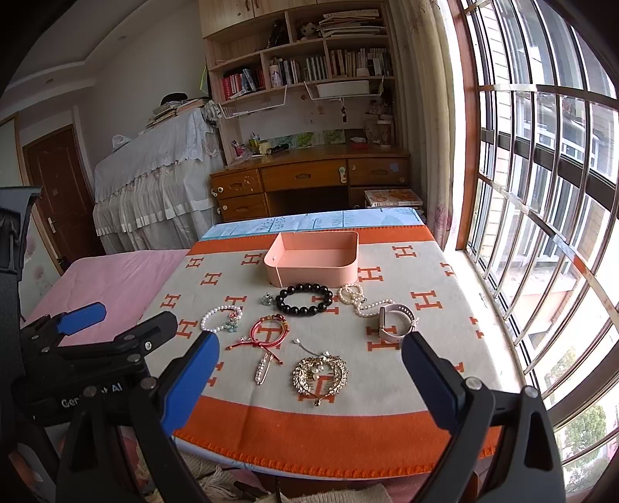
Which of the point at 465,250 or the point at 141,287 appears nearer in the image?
the point at 141,287

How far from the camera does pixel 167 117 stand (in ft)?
4.133

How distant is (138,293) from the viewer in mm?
718

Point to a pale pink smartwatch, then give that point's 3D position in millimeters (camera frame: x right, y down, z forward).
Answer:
(395, 321), at (131, 85, 340)

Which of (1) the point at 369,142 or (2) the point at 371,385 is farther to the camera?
(1) the point at 369,142

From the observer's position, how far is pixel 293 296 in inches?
16.69

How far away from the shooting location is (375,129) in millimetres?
1337

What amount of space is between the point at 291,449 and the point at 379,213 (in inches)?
24.21

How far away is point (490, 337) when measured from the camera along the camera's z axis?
1.993 feet

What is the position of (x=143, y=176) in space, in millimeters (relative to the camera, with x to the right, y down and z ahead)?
(-1242, -673, 1345)

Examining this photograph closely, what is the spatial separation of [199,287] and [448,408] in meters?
0.518

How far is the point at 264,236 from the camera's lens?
2.059ft

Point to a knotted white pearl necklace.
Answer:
(361, 300)

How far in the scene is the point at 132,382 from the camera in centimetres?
7.9

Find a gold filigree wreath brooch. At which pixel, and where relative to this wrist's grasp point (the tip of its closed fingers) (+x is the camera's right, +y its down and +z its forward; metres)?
[319,375], offset (0.011, 0.107, 0.160)

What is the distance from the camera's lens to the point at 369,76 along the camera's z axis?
102.9cm

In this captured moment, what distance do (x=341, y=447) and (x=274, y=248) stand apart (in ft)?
1.290

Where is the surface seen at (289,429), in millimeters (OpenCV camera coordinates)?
(-25, 192, 231)

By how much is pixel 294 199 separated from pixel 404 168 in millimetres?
766

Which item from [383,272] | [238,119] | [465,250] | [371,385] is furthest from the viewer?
[238,119]
